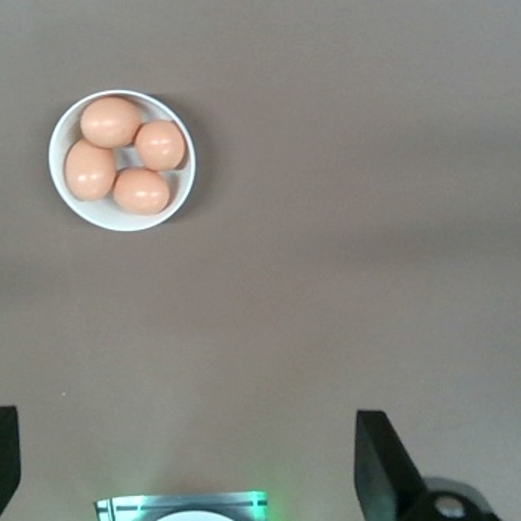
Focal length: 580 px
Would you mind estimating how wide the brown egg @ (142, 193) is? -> 0.046 metres.
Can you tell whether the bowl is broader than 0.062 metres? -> Yep.
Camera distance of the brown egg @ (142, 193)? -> 0.480 metres.
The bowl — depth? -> 0.495 metres.
